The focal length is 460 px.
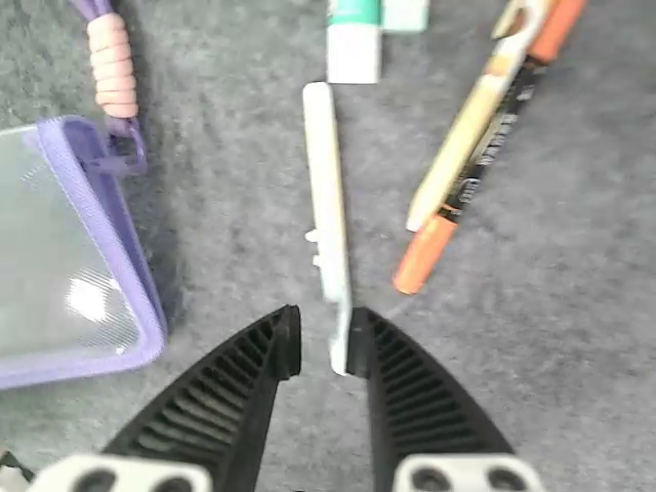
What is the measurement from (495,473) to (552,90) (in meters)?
0.171

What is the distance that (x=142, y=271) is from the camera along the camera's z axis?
0.216 metres

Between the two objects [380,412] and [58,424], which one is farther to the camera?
[58,424]

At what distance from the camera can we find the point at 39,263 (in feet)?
0.715

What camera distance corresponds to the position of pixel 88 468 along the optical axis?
0.072 metres

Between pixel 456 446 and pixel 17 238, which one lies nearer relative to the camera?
pixel 456 446

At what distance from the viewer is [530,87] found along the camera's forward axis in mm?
191

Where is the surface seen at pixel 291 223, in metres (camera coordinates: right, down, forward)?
(-0.015, -0.008, 0.217)

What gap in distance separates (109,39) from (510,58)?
0.522 ft

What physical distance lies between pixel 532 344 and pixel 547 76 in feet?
0.426

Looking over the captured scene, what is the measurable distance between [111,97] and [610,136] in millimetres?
210

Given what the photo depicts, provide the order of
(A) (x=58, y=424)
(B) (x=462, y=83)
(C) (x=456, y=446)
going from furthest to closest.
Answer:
(A) (x=58, y=424) > (B) (x=462, y=83) > (C) (x=456, y=446)

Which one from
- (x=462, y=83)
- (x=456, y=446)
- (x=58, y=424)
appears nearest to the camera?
(x=456, y=446)

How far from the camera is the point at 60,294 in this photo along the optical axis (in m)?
0.224

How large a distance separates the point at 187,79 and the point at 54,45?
5.9 cm

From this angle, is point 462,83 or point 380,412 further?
point 462,83

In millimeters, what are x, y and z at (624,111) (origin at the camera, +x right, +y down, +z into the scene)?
(127, -55, 197)

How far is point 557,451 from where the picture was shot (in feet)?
0.864

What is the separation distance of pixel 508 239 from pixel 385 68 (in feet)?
0.318

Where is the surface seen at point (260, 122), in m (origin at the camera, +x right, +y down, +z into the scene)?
(-0.027, -0.051, 0.199)

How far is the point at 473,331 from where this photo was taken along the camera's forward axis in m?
0.237

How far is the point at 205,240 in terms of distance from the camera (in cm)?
22.0

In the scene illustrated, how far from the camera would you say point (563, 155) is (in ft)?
0.670
